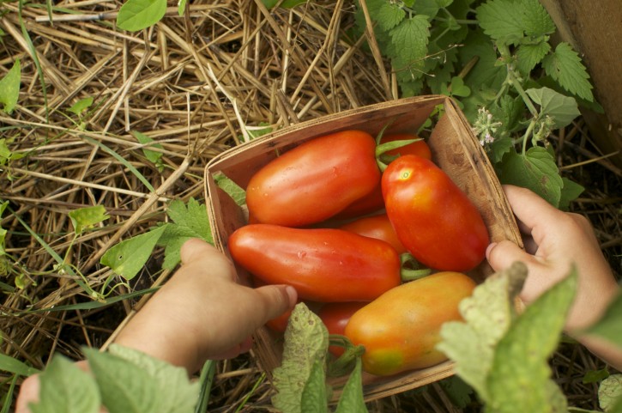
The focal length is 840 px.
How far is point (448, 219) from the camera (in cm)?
50.6
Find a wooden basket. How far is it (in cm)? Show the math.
Location: (372, 121)
Edge pixels: (213, 234), (491, 167)
Size in the image = sqrt((491 - 213)**2 + (234 - 167)**2) = 286 px
Real size ~ 18.3 cm
Depth = focal length * real size / size in the image = 840 * 18.3 / 286 = 53.7 cm
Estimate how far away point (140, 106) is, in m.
0.66
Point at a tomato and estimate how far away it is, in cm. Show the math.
Location: (317, 262)
Edge pixels: (228, 245), (400, 276)
Size in the image = sqrt((400 - 228)**2 + (276 - 245)**2) = 175 px
Real size ~ 10.8 cm
Depth = focal length * real size / size in the image = 840 * 10.8 / 175 = 51.8 cm
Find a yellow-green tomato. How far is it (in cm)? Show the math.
Location: (407, 323)
Edge pixels: (363, 357), (468, 276)
Size in the image = sqrt((468 - 363)**2 + (357 - 276)**2) = 133 px
Real size ~ 7.9 cm
Depth = focal length * real size / size in the image = 840 * 7.9 / 133 = 49.9 cm
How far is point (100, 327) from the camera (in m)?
0.62
